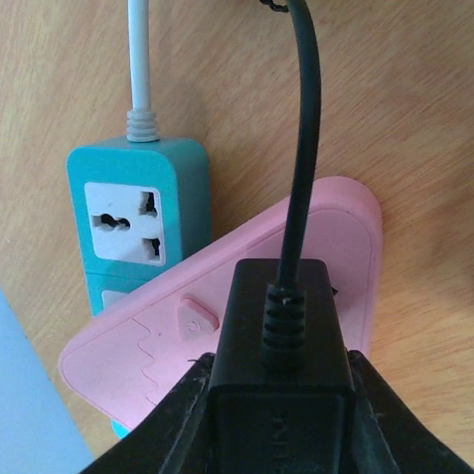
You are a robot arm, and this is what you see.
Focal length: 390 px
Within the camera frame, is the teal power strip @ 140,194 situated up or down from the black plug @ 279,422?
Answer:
up
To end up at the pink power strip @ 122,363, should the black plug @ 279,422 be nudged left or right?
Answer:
left
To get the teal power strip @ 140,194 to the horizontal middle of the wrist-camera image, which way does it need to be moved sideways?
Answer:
right
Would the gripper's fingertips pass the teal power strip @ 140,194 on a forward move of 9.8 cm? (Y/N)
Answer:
Y
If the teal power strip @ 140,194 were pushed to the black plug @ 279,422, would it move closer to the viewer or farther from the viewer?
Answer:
closer
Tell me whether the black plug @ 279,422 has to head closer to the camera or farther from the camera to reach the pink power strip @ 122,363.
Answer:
farther
